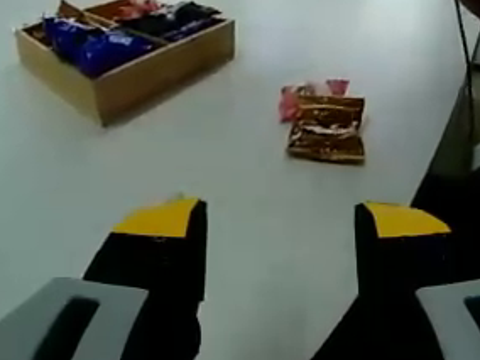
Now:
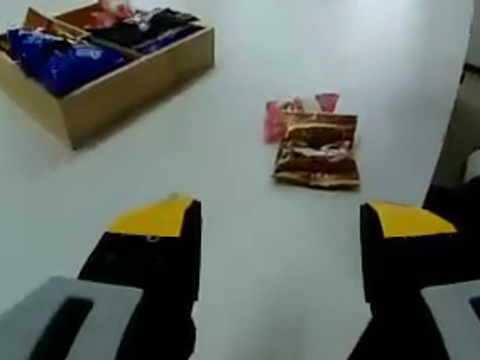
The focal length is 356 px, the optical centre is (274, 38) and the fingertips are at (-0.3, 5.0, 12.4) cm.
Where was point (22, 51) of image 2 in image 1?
[58, 37]
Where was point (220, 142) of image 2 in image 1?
[239, 122]
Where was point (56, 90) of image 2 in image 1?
[90, 72]
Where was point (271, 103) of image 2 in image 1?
[286, 88]
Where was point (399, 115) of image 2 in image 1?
[404, 102]
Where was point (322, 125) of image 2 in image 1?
[332, 106]
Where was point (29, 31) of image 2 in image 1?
[64, 19]
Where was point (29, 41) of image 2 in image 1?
[64, 28]
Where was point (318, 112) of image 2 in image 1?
[329, 95]
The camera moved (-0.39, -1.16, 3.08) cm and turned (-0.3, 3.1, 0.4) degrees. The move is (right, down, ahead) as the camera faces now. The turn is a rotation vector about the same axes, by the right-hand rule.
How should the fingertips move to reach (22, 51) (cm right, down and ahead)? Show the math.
In image 1: (58, 37)
Lens distortion: too large to triangulate
Estimated depth ~ 24.7 cm
Right of the camera ~ -21.5 cm
Down from the camera ~ 1.1 cm
Offset = (right, down, depth) - fingertips = (-21.5, 1.1, 24.7) - (-0.3, 5.0, 12.4) = (-21.2, -3.9, 12.3) cm
Is that point where the fingertips would close? no
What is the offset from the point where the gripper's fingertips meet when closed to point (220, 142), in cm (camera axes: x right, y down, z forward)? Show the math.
In image 1: (239, 122)
Lens distortion: too large to triangulate
Estimated depth ~ 27.7 cm
Right of the camera ~ -4.4 cm
Down from the camera ~ 8.4 cm
Offset = (right, down, depth) - fingertips = (-4.4, 8.4, 27.7) - (-0.3, 5.0, 12.4) = (-4.1, 3.4, 15.3) cm
Is that point where the fingertips would close? no
